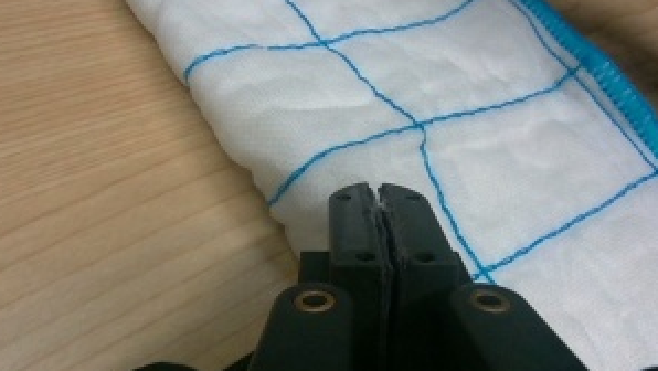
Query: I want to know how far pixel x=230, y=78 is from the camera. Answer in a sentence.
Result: Looking through the camera, pixel x=230, y=78 is about 137 millimeters away.
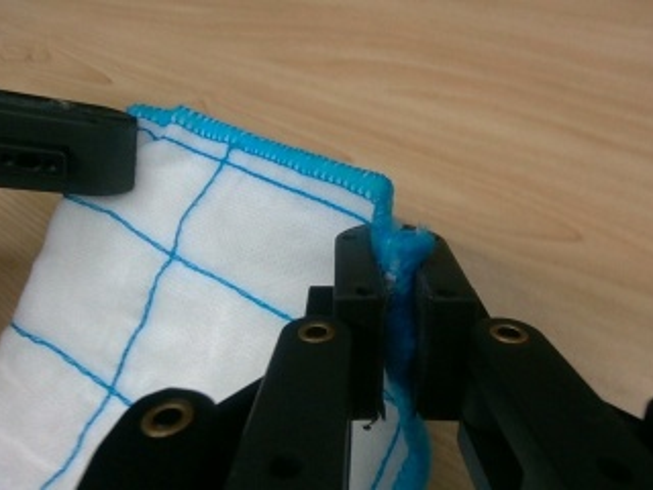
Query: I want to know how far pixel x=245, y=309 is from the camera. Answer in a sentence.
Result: Looking through the camera, pixel x=245, y=309 is about 126 millimeters away.
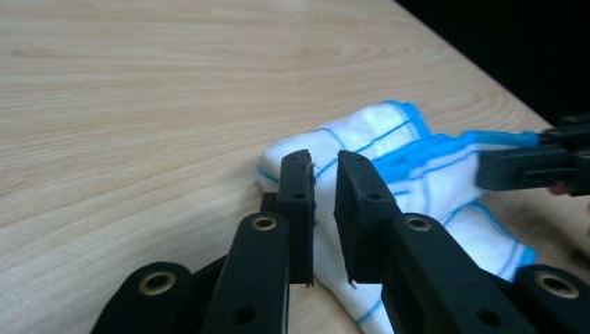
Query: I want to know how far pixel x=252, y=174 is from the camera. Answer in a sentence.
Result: Looking through the camera, pixel x=252, y=174 is about 167 millimeters away.
